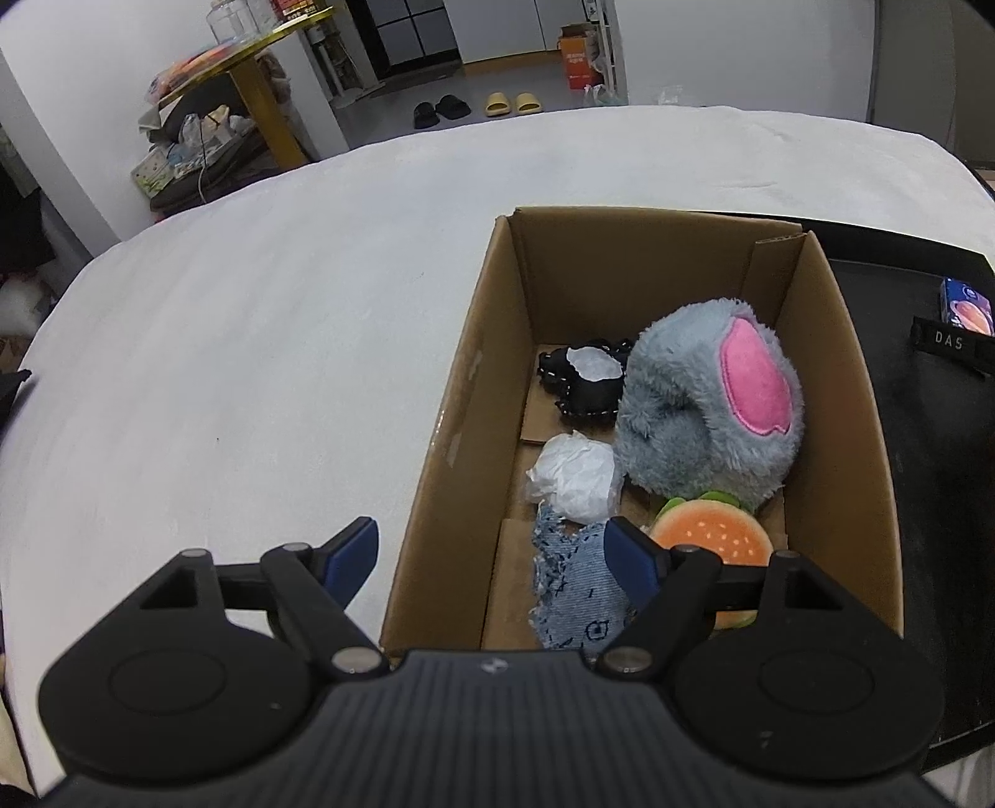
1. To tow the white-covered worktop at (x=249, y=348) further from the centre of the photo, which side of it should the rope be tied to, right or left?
left
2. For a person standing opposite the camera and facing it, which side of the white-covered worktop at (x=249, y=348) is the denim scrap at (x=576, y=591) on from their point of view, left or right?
left
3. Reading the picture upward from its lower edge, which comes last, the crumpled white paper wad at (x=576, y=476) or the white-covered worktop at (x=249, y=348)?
the white-covered worktop
